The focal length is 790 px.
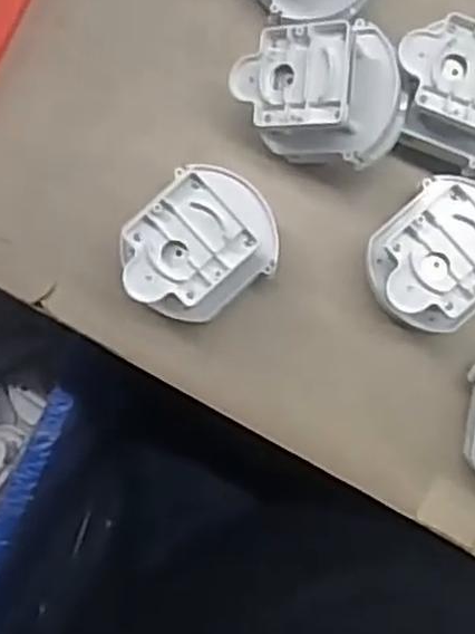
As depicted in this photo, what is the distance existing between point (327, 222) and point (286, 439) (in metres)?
0.108

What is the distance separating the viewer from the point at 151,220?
1.125 ft

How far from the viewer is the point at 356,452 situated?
1.256 ft

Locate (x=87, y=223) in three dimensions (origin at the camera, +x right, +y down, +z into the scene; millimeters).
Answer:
(-72, -46, 393)

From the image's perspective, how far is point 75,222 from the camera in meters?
0.394

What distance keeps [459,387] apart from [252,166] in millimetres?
148

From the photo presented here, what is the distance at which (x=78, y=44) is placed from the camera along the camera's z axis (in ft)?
1.310

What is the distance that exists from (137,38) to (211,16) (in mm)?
38

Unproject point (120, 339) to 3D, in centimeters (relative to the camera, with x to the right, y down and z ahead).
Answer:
(-5.5, 1.1, 38.8)

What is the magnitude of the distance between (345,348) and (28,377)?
1.211 feet

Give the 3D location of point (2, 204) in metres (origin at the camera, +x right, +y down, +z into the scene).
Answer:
(-0.113, -0.055, 0.396)

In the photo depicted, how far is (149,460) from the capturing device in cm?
55.2

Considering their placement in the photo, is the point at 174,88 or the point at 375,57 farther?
the point at 174,88

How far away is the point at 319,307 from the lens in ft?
1.265

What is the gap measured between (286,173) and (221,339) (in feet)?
0.286

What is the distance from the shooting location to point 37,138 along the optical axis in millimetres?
397

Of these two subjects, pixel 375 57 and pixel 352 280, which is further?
pixel 352 280

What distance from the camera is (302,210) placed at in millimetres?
385

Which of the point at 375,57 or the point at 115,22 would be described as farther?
the point at 115,22

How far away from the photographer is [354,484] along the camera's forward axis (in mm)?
381

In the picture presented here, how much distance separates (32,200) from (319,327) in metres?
0.153
